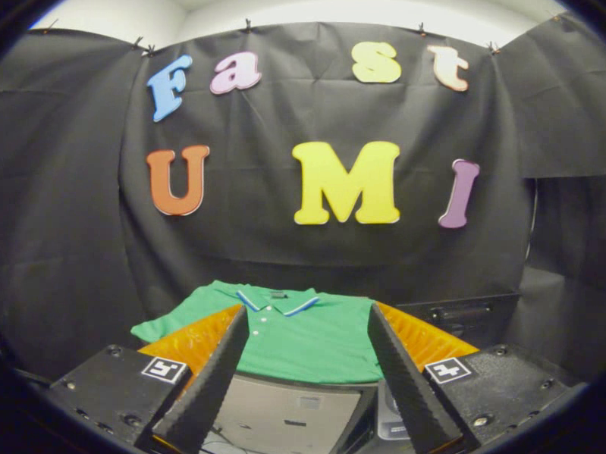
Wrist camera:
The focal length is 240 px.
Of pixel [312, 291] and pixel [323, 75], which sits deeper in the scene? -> Pixel [323, 75]
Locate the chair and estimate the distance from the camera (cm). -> Not in this picture
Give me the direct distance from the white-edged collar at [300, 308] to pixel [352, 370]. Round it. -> 19 centimeters
